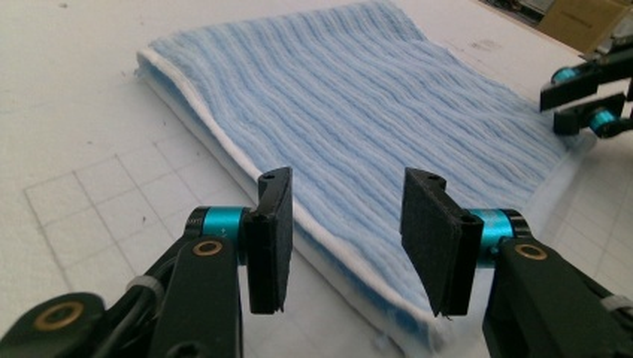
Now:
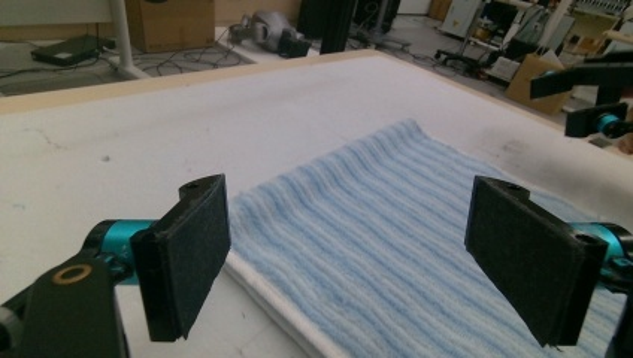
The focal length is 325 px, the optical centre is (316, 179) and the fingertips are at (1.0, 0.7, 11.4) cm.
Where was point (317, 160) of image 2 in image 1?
[266, 20]
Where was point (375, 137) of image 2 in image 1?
[334, 11]
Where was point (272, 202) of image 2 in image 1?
[226, 58]
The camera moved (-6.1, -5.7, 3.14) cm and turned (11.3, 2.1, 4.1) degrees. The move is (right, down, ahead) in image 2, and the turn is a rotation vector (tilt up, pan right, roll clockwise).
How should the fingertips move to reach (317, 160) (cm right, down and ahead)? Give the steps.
In image 1: (266, 20)
Lens distortion: small
With the camera's turn undone = (266, 20) rotated by (-11.3, -2.1, -4.1) degrees = (249, 97)
Parallax in x = 249 - 317 = -68 px
Pixels from centre = 249 - 316 = -67 px
Depth = (focal length * move right - pixels from centre * move ahead) / parallax = (325 * (-6.1) - (-67) * 3.14) / (-68) = (-1982.5 - (-210.38)) / (-68) = -1772.12 / (-68) = 26.1 cm
Right of the camera = (x - centre x) * depth / focal length = (317 - 316) * 26.1 / 325 = 0.1 cm
Down from the camera = (y - centre y) * depth / focal length = (160 - 179) * 26.1 / 325 = -1.5 cm
Offset = (right, down, depth) - fingertips = (0.1, -1.5, 26.1) - (1.0, 0.7, 11.4) = (-0.9, -2.2, 14.7) cm
Between the fingers? no
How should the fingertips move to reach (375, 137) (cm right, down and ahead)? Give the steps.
In image 1: (334, 11)
Lens distortion: small
With the camera's turn undone = (334, 11) rotated by (-11.3, -2.1, -4.1) degrees = (312, 85)
Parallax in x = 312 - 375 = -63 px
Pixels from centre = 312 - 316 = -4 px
Depth = (focal length * move right - pixels from centre * move ahead) / parallax = (325 * (-6.1) - (-4) * 3.14) / (-63) = (-1982.5 - (-12.56)) / (-63) = -1969.94 / (-63) = 31.3 cm
Right of the camera = (x - centre x) * depth / focal length = (375 - 316) * 31.3 / 325 = 5.7 cm
Down from the camera = (y - centre y) * depth / focal length = (137 - 179) * 31.3 / 325 = -4.0 cm
Offset = (right, down, depth) - fingertips = (5.7, -4.0, 31.3) - (1.0, 0.7, 11.4) = (4.7, -4.7, 19.9) cm
Between the fingers? no
